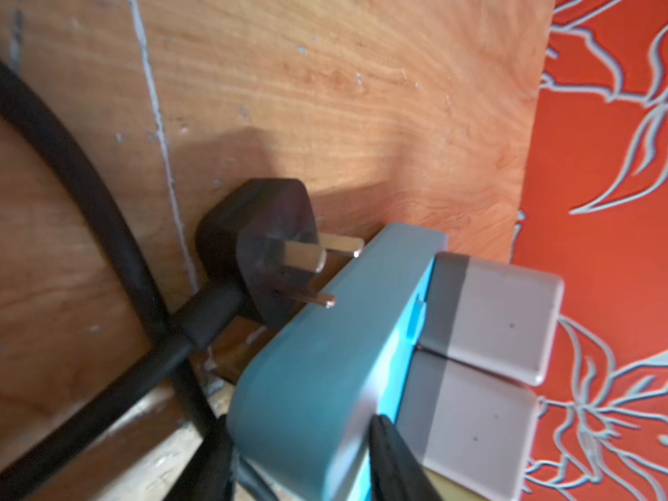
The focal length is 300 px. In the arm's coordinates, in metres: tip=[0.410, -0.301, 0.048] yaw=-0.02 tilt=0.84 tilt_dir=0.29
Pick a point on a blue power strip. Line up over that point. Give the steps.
Blue power strip: at (330, 360)
Going straight down, the gripper lands at: (299, 429)
Gap right in the image ≈ 0.000 m
Gap up in the image ≈ 0.026 m
Image right, in the arm's axes = (cos(yaw), sin(yaw)) = (cos(-0.02), sin(-0.02)) = (1.000, -0.020)
Image up, in the arm's axes = (-sin(yaw), cos(yaw)) = (0.020, 1.000)
Move = gap right × image right + gap up × image up = 0.000 × (1.000, -0.020) + 0.026 × (0.020, 1.000) = (0.001, 0.026) m
New position = tip + move = (0.410, -0.301) + (0.001, 0.026) = (0.411, -0.275) m
Distance to move = √(0.001² + 0.026²) = 0.026 m
Lined up before moving (within 0.02 m)? 0.026 ≥ 0.02, so no
